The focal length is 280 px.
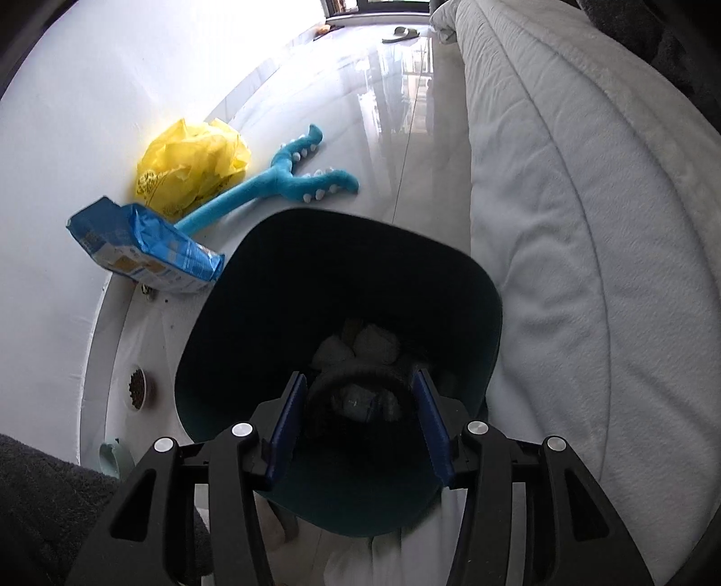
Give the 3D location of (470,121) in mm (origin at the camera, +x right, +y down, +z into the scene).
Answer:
(154, -253, 300)

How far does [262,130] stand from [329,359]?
772 mm

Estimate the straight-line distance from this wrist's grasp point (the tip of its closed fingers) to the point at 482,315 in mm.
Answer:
103

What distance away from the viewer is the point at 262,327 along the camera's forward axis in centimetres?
28.3

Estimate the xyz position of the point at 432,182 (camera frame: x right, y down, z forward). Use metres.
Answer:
(0.161, -0.268, 0.558)

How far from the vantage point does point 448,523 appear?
112mm

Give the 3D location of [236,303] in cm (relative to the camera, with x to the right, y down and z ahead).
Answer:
(-11.2, 0.0, 23.6)

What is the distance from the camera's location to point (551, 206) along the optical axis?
0.11 metres

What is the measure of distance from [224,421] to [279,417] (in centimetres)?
19.4

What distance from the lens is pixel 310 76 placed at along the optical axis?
845mm

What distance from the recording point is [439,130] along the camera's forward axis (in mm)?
618

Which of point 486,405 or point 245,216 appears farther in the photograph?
point 245,216

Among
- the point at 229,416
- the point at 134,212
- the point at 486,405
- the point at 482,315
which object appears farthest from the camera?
the point at 134,212

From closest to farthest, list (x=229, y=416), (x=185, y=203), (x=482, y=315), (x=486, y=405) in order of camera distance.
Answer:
1. (x=486, y=405)
2. (x=482, y=315)
3. (x=229, y=416)
4. (x=185, y=203)

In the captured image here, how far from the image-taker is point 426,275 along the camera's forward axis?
8.37 inches

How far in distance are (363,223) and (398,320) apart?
0.603 feet

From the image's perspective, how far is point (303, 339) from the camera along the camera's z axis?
38.0 centimetres

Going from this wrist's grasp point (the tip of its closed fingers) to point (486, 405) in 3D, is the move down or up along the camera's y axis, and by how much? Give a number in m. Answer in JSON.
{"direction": "down", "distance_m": 0.028}

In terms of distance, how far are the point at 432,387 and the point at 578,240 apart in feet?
0.29

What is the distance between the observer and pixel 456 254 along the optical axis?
187 mm

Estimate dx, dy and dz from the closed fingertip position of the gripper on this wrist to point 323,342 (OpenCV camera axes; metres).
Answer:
(-0.058, 0.024, 0.302)

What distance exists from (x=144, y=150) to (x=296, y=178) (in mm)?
520

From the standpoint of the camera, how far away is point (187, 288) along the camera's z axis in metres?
0.51

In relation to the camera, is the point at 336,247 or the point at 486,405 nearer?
the point at 486,405

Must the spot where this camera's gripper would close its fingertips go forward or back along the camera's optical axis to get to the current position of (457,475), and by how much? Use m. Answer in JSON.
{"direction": "back", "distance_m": 0.072}

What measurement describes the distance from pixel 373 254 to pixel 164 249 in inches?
15.59
